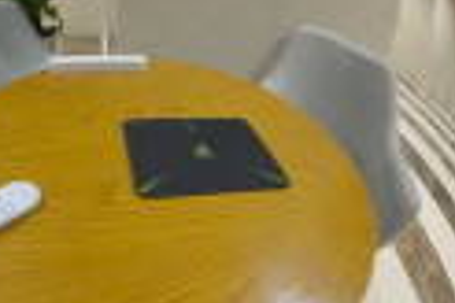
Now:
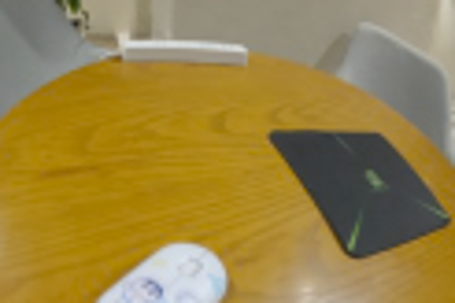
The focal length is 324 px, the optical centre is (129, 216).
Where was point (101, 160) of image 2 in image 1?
[5, 141]
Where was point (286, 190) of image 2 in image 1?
[112, 156]
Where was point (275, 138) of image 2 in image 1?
[126, 125]
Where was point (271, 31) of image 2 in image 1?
[210, 38]
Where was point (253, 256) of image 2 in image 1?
[66, 192]
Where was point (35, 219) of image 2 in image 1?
out of view
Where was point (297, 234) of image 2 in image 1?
[104, 181]
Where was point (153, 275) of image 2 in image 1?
out of view
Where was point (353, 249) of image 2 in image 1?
[145, 192]
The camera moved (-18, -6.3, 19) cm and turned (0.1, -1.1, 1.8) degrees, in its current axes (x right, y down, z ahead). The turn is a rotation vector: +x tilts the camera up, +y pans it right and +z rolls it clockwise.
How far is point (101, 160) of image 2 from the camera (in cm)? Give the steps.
In image 1: (5, 141)
Lens distortion: too large to triangulate
Estimated depth: about 33.6 cm
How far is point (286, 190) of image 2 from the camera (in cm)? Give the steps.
In image 1: (112, 156)
Lens distortion: too large to triangulate
Estimated depth: about 30.3 cm
